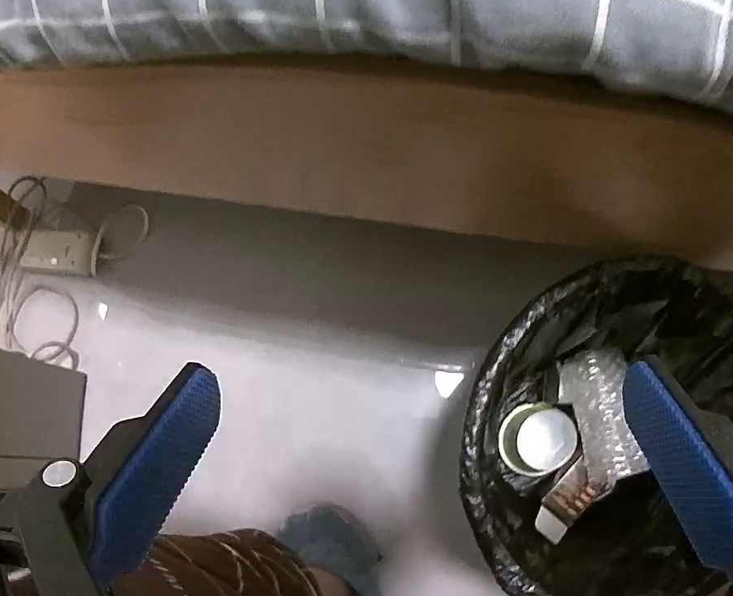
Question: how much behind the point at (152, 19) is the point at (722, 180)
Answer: roughly 5.1 cm

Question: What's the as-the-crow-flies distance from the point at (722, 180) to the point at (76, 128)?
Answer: roughly 42.0 cm

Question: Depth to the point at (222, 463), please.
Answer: roughly 58.0 cm

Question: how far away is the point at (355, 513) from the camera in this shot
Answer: roughly 54.9 cm

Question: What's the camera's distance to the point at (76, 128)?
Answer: roughly 30.6 cm

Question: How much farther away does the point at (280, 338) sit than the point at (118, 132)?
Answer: roughly 30.6 cm

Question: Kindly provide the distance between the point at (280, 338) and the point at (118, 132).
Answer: roughly 35.1 cm

